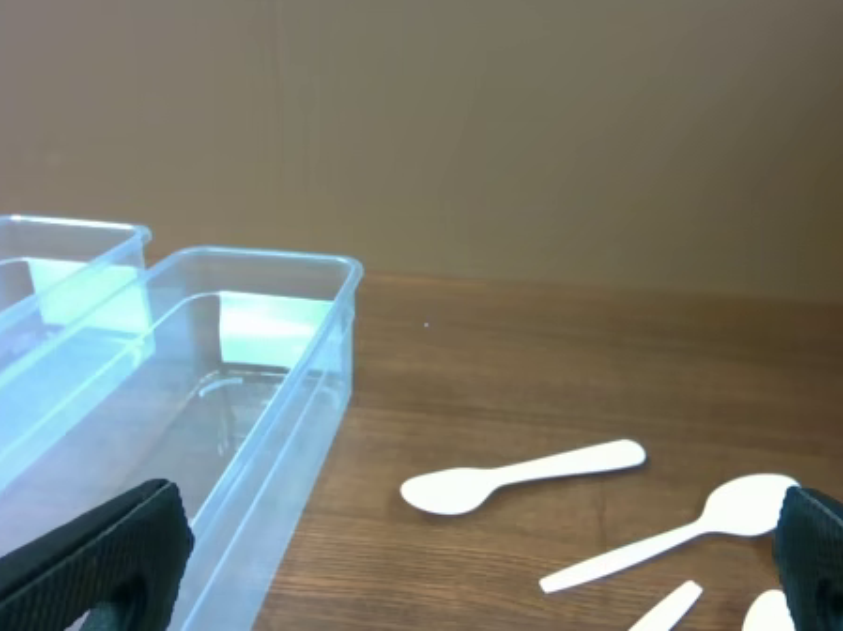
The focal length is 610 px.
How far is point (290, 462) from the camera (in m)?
0.300
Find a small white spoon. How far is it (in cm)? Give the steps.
Location: (451, 491)
Edges: (406, 500), (644, 459)
Size in pixels = sqrt((644 - 406)^2 + (500 - 459)^2) = 242 px
True size ≈ 15.3 cm
Depth = focal length * true size / size in pixels = 610 * 15.3 / 242 = 38.6 cm
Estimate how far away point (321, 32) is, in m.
0.542
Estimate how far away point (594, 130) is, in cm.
56.7
